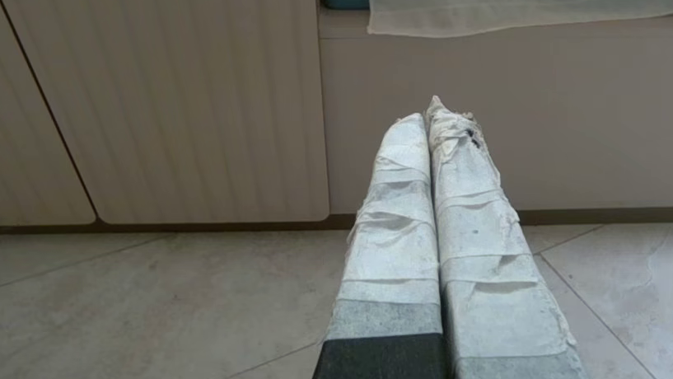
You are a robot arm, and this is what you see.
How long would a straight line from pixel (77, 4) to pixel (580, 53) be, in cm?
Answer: My estimate is 71.1 centimeters.
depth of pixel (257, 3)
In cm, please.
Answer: Maybe 71.1 centimeters.
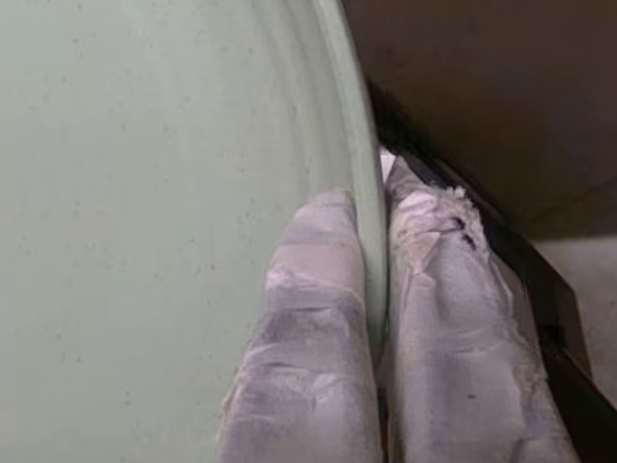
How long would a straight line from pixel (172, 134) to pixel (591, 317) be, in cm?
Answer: My estimate is 60.1 centimeters.
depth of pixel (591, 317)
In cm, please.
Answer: Maybe 71.4 centimeters.
